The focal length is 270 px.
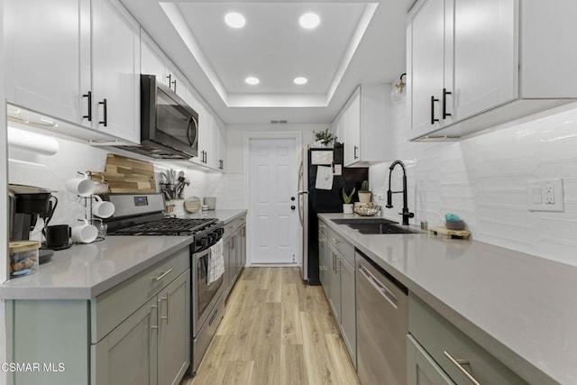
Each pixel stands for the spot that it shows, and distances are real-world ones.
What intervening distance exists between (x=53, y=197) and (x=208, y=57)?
181cm

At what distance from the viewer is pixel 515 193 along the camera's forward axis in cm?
125

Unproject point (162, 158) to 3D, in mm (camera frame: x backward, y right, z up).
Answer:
(-2432, -1119, 305)

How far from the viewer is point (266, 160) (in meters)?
4.38

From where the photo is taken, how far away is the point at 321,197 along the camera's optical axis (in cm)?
341

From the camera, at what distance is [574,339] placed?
1.73ft

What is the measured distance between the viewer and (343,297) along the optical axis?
2041 mm

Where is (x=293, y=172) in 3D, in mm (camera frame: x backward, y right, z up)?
(-4355, 79, 316)

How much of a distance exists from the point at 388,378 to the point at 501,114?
1.17m

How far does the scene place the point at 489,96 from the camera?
100 cm

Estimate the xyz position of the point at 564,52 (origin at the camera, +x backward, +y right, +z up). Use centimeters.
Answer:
(-88, 89, 45)

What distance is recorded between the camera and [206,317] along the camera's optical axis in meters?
1.97

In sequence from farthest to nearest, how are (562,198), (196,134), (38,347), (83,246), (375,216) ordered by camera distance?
1. (375,216)
2. (196,134)
3. (83,246)
4. (562,198)
5. (38,347)

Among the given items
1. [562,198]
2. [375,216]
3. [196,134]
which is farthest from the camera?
[375,216]

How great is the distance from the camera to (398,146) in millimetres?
2627

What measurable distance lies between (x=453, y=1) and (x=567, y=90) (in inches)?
26.0

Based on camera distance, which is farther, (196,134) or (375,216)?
(375,216)

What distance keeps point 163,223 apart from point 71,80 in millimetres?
1246

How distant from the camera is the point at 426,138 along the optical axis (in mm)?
1567

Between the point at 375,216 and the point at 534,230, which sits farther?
the point at 375,216

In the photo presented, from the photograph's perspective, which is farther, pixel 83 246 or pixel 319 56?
pixel 319 56

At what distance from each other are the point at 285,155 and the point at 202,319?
2.94 meters

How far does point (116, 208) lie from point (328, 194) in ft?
7.48
